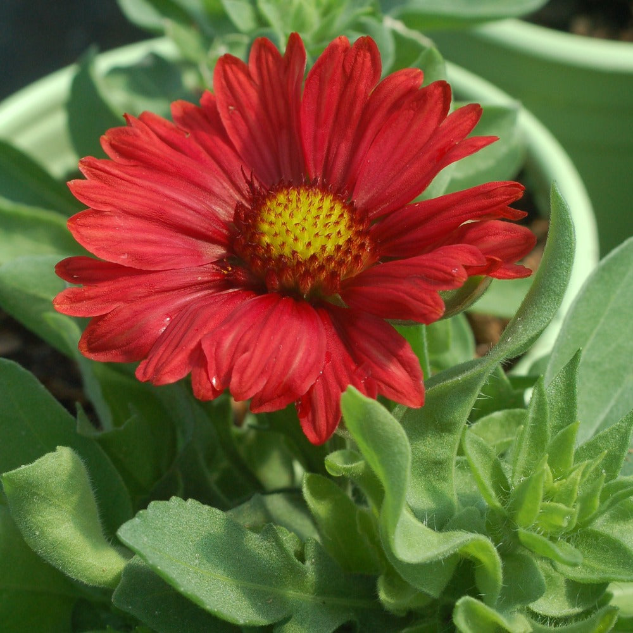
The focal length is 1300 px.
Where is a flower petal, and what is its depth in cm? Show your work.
Location: (129, 304)
Edges: (56, 309), (225, 288)
Size in the image = √((225 - 56)² + (309 - 288)²) = 170 px
Real size ≈ 2.7 cm
Distance = focal length × real size / size in the image = 1300 × 2.7 / 170 = 20.6 cm
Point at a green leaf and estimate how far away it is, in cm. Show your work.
Location: (470, 378)
Edges: (409, 502), (568, 209)
Size in the image = √((568 - 409)² + (502 - 209)²) = 333 px
Real size ≈ 5.2 cm
Distance = focal length × real size / size in the image = 1300 × 5.2 / 333 = 20.3 cm
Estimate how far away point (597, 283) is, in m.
0.241
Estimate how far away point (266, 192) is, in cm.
23.5
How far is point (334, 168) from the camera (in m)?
0.232
